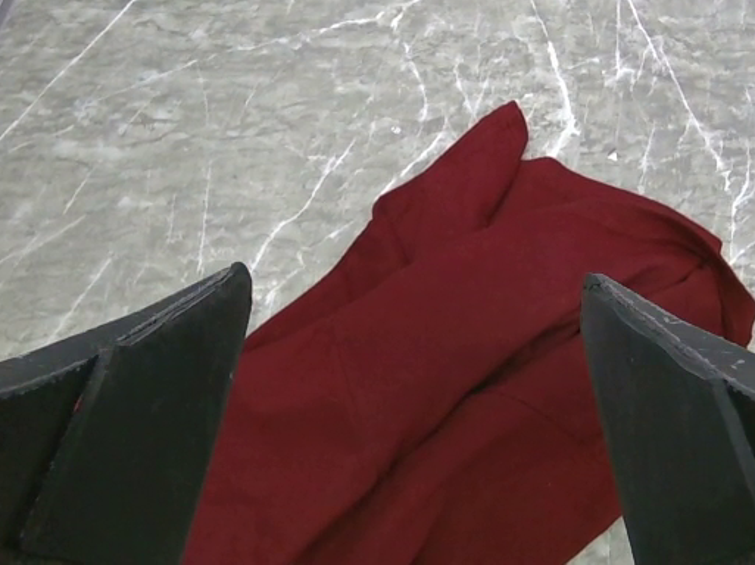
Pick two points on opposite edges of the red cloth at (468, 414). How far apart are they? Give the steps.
Real size ≈ 23.7 cm
Edge pixels: (306, 293), (613, 522)
Size in the image = √((613 - 306)² + (522 - 293)²) = 383 px
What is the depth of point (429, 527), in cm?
31.0
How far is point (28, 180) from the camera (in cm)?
40.9
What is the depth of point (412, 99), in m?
0.478
